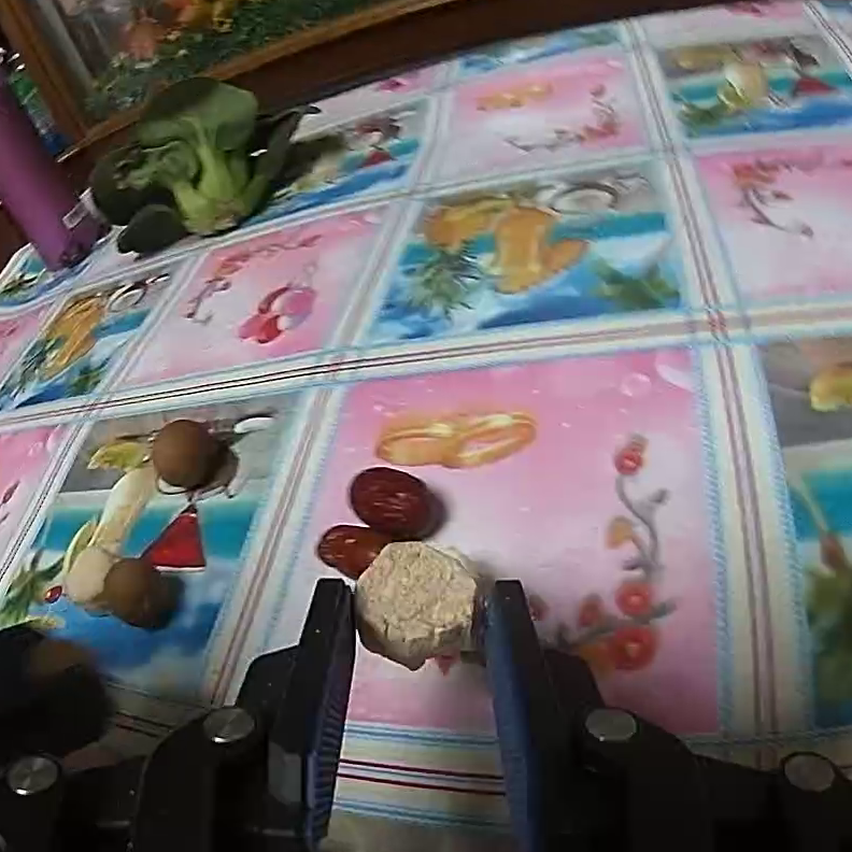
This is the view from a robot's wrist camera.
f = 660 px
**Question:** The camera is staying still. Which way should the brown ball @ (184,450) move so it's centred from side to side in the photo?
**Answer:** right

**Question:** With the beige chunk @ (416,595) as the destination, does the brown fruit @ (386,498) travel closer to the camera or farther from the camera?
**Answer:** closer

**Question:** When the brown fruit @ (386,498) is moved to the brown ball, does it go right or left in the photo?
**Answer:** left

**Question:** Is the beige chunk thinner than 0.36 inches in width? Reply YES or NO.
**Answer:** NO

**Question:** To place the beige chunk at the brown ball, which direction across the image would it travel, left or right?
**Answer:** left

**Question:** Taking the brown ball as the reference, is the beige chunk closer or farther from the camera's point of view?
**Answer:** closer

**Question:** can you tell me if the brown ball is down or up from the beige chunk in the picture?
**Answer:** up

